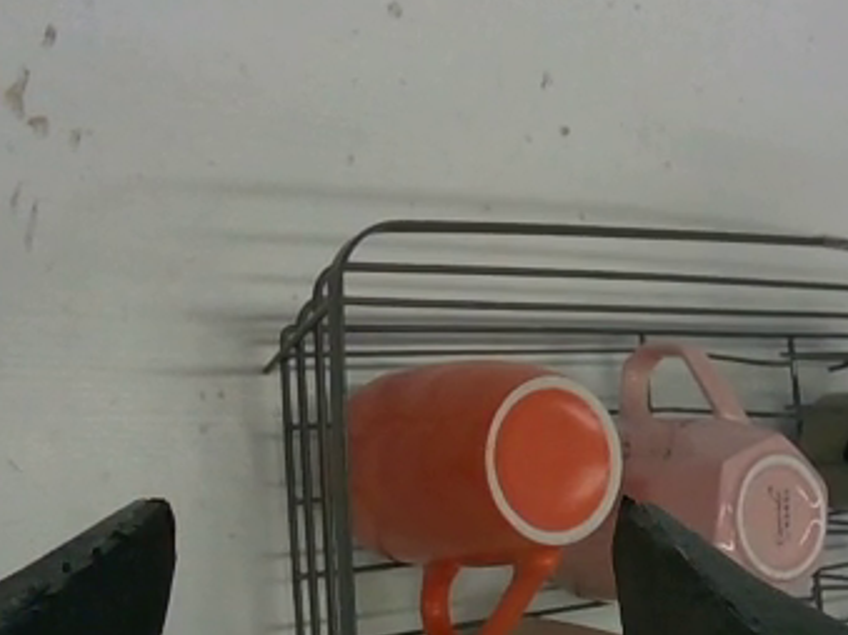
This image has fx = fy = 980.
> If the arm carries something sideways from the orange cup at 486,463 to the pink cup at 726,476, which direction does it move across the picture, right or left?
right
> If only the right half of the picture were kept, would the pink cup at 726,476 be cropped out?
no
